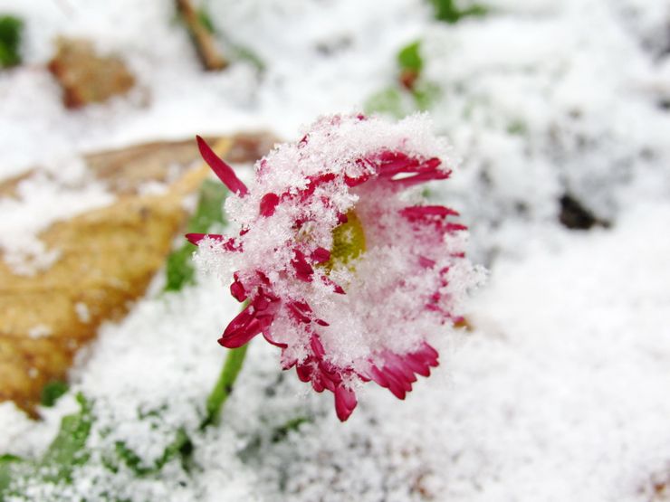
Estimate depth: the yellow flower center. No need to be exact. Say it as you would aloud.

four inches

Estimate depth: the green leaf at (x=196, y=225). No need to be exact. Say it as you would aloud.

six inches

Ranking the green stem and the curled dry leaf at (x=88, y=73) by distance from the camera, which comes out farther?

the curled dry leaf

